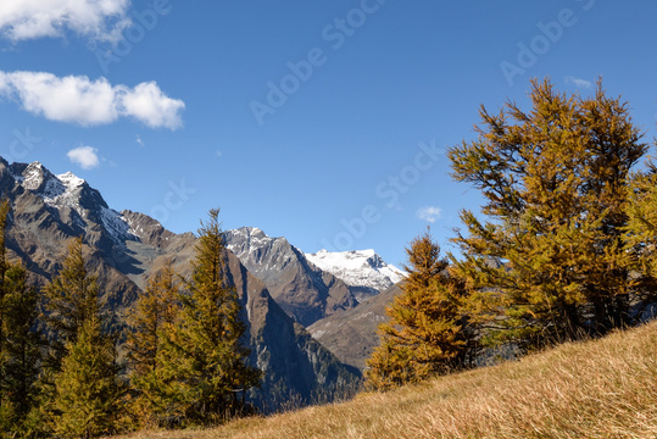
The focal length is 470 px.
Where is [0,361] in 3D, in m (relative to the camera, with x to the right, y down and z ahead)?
(-14.64, 6.37, 17.92)

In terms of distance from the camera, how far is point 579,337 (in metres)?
16.4

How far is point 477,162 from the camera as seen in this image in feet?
59.5

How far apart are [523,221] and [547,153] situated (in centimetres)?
233

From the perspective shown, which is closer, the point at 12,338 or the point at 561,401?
the point at 561,401

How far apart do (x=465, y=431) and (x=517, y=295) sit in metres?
14.8

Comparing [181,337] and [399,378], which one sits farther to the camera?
[399,378]

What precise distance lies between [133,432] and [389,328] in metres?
14.3

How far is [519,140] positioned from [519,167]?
1092 mm

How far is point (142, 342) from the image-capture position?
991 inches

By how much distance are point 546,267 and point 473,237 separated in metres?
2.39

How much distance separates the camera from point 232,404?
19.3 metres

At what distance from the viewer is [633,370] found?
15.4 feet

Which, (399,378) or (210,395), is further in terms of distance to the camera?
(399,378)

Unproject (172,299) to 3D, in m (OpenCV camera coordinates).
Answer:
(-9.32, 4.77, 25.77)

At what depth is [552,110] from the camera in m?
17.9

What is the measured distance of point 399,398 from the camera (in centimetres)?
1092

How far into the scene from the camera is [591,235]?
16525mm

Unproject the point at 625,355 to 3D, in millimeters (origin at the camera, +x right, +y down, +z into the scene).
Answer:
(3119, 1532, 5787)

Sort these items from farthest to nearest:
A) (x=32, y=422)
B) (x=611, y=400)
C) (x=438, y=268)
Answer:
(x=438, y=268) > (x=32, y=422) > (x=611, y=400)

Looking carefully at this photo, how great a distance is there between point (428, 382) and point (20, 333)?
699 inches

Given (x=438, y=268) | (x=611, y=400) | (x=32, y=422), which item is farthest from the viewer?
(x=438, y=268)

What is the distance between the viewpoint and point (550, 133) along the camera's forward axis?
1770cm
